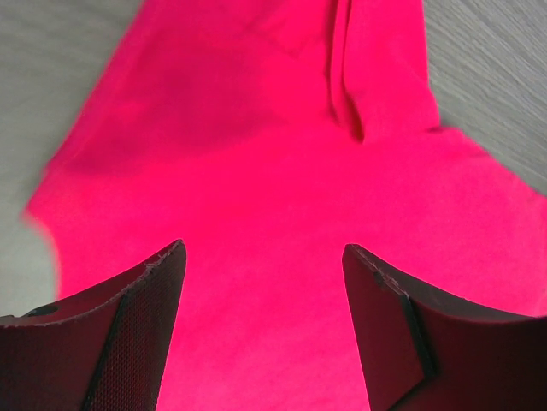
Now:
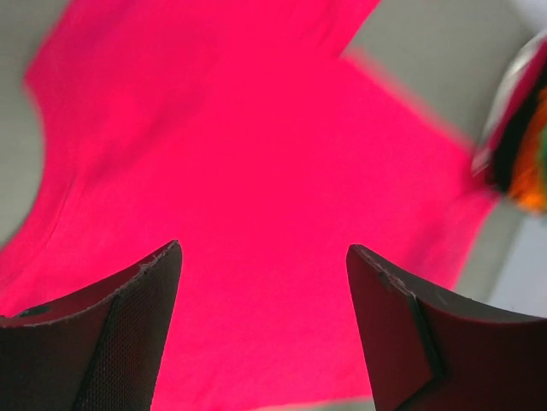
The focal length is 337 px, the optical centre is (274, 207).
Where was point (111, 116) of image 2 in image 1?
[141, 215]
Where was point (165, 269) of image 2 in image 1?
on the gripper
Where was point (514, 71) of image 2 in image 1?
out of view
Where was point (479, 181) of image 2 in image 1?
out of view
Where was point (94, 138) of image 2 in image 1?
[118, 242]
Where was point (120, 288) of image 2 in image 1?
on the gripper
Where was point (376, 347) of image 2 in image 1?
on the gripper
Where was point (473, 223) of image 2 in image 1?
out of view
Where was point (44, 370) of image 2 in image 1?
on the gripper
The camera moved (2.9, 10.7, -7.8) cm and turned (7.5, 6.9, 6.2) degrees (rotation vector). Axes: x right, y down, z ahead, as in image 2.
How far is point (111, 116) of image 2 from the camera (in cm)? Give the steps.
Same point in image 1: (141, 215)
Lens distortion: small
Without the rotation = (141, 215) rotated by (-7.5, -6.9, -6.2) degrees = (93, 279)
Shift in y = 279 - 116 = 163 px
Pixels from centre = 279 - 207 = 72 px
Depth = (focal length * move down - pixels from centre * move ahead) / shift = (337 * 10.7 - 72 * (-7.8)) / 163 = (3605.9 - (-561.6)) / 163 = 4167.5 / 163 = 25.6 cm
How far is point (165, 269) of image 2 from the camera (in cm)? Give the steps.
Same point in image 1: it moves with the camera, so can't triangulate
Depth: about 12.3 cm
